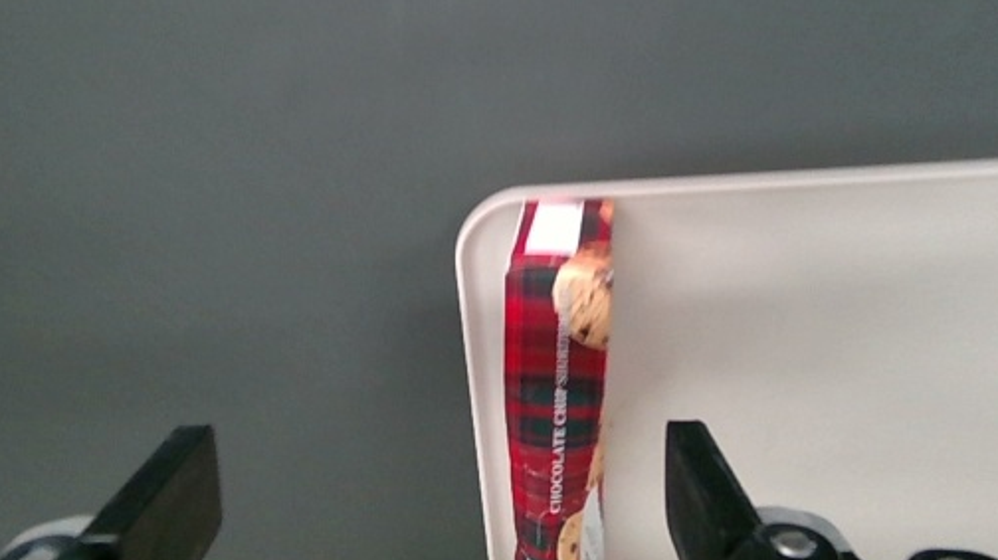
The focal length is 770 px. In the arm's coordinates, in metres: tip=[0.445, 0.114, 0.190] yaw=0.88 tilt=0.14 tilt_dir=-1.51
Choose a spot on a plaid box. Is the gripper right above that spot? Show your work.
Plaid box: pixel (565, 426)
Going straight down, the gripper lands at: (509, 174)
Offset right in the picture ≈ 0.028 m
Offset up in the picture ≈ -0.075 m
Picture right, in the arm's axes = (cos(yaw), sin(yaw)) = (cos(0.88), sin(0.88)) = (0.637, 0.771)
Picture up, in the arm's axes = (-sin(yaw), cos(yaw)) = (-0.771, 0.637)
Move = offset right × picture right + offset up × picture up = 0.028 × (0.637, 0.771) + (-0.075) × (-0.771, 0.637) = (0.076, -0.026) m
Goal = tip + move = (0.445, 0.114) + (0.076, -0.026) = (0.521, 0.088) m
Length of the move = √(0.076² + (-0.026)²) = 0.080 m
Lined up (within 0.02 m)? 0.080 ≥ 0.02, so no
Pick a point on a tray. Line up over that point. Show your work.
Tray: pixel (882, 351)
Going straight down, the gripper lands at: (509, 174)
Offset right in the picture ≈ 0.187 m
Offset up in the picture ≈ -0.090 m
Picture right, in the arm's axes = (cos(yaw), sin(yaw)) = (cos(0.88), sin(0.88)) = (0.637, 0.771)
Picture up, in the arm's axes = (-sin(yaw), cos(yaw)) = (-0.771, 0.637)
Move = offset right × picture right + offset up × picture up = 0.187 × (0.637, 0.771) + (-0.090) × (-0.771, 0.637) = (0.189, 0.087) m
Goal = tip + move = (0.445, 0.114) + (0.189, 0.087) = (0.634, 0.201) m
Length of the move = √(0.189² + 0.087²) = 0.208 m
Already lined up (within 0.02 m)? 0.208 ≥ 0.02, so no
